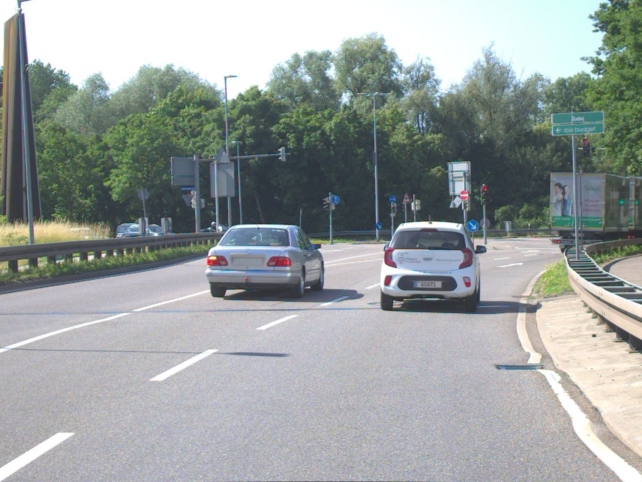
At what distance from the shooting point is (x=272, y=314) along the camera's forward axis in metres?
21.5

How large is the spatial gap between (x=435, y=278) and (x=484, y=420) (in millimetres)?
11423

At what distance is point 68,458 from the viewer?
28.1 feet

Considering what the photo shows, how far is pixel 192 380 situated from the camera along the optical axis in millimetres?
12698

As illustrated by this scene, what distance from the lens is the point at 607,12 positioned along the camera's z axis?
6051 cm

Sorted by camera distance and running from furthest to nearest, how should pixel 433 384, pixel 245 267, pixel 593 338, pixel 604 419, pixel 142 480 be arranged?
pixel 245 267
pixel 593 338
pixel 433 384
pixel 604 419
pixel 142 480

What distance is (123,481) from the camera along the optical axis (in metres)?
7.89

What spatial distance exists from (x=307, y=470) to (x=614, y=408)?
3256mm

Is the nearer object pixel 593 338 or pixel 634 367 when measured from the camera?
pixel 634 367

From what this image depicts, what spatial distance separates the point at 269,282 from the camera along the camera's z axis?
24904 mm

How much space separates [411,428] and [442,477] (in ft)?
6.20

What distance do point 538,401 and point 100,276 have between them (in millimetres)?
22171

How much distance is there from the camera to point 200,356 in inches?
587

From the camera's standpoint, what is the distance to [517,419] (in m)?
10.7

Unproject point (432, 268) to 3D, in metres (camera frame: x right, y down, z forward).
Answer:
(1.79, 0.43, 22.05)

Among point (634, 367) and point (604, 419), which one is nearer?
point (604, 419)

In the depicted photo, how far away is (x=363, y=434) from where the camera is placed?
9713 mm

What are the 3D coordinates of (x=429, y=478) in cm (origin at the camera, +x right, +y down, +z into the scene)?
(63, 137, 799)

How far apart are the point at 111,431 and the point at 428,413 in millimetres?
2540

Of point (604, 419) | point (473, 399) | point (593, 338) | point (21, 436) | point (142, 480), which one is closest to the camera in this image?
point (142, 480)

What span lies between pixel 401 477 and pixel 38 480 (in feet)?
6.90

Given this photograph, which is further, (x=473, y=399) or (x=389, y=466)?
(x=473, y=399)

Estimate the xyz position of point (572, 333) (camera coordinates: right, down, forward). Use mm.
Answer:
(3170, 1154, 17325)
